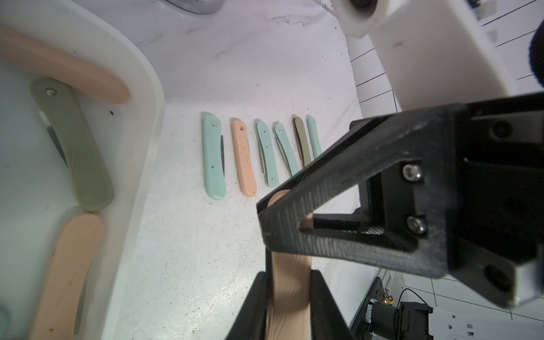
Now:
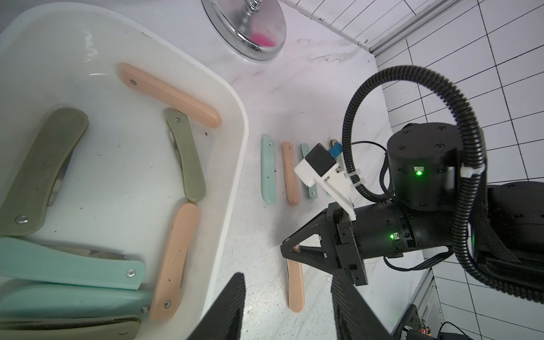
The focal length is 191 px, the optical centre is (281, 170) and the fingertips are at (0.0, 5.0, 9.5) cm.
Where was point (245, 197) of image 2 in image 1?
[181, 194]
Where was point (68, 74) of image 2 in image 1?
out of view
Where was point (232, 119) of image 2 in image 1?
[142, 89]
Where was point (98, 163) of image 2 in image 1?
out of view
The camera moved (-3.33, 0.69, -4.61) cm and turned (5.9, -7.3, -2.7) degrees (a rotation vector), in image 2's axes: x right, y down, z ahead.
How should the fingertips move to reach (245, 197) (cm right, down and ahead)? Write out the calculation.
Same point in image 1: (181, 194)
Lens distortion: small
With the camera's turn undone = (181, 194) rotated by (-5.9, 7.3, 2.7) degrees = (207, 208)
Shift in x = 207 - 245 = -38 px
Pixels from centre = 207 - 281 = -74 px
Depth = (focal length * move right - pixels from centre * move ahead) / shift = (191 * (-3.33) - (-74) * (-4.61)) / (-38) = (-636.03 - 341.14) / (-38) = -977.17 / (-38) = 25.7 cm
Right of the camera: about -4.8 cm
Down from the camera: about 3.4 cm
Offset = (right, down, depth) - fingertips = (-4.8, 3.4, 25.7) - (0.0, 5.0, 9.5) = (-4.8, -1.6, 16.2) cm
Would closing now pinch that exact spot? no
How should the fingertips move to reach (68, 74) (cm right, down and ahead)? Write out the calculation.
Same point in image 1: out of view, so can't triangulate
Depth by eye: about 16.1 cm
Right of the camera: about -18.0 cm
Down from the camera: about -7.6 cm
Offset = (right, down, depth) - fingertips = (-18.0, -7.6, 16.1) - (0.0, 5.0, 9.5) = (-18.0, -12.6, 6.6) cm
Would closing now pinch that exact spot? no
